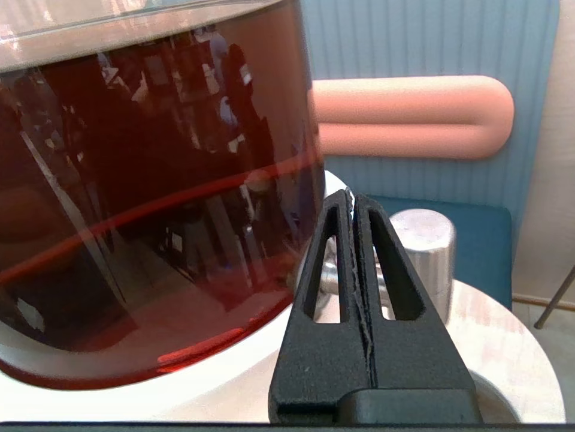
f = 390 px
dist the surface at (562, 356) to the surface at (549, 162) - 604 mm
distance from camera to the surface at (549, 162) - 1013 mm
farther target (the surface at (525, 254), the surface at (535, 20)) - The surface at (525, 254)
